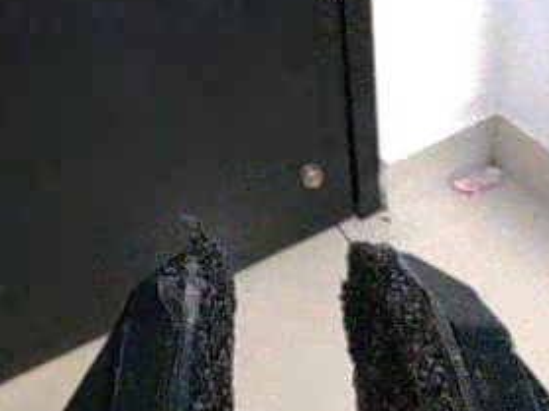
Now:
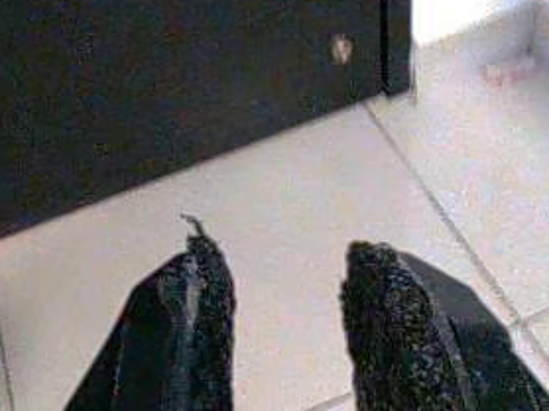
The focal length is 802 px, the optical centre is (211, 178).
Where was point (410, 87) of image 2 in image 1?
[381, 206]
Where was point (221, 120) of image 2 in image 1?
hidden
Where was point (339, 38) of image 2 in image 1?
[309, 167]
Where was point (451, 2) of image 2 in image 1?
[415, 124]
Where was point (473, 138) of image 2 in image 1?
[449, 254]
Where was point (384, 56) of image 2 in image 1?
[354, 177]
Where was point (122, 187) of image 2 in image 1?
[96, 332]
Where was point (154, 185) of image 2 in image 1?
hidden
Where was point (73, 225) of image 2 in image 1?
[46, 376]
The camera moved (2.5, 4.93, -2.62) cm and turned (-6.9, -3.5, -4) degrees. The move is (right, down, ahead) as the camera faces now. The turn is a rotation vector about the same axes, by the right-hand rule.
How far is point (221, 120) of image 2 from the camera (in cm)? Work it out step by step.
Same point in image 1: hidden, so can't triangulate
Estimated depth ≈ 101.3 cm
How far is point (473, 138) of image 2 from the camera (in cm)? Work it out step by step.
Same point in image 1: (449, 254)
Lens distortion: small
Without the rotation = (449, 254) rotated by (6.9, 3.5, 4) degrees = (499, 176)
Disparity in y = 176 − 138 = 38 px
Pixels from centre = 176 − 178 = -2 px
Depth = (focal length × move down − pixels from centre × move ahead) / disparity = (802 × 4.93 − (-2) × (-2.62)) / 38 = (3953.86 − 5.24) / 38 = 3948.62 / 38 = 103.9 cm
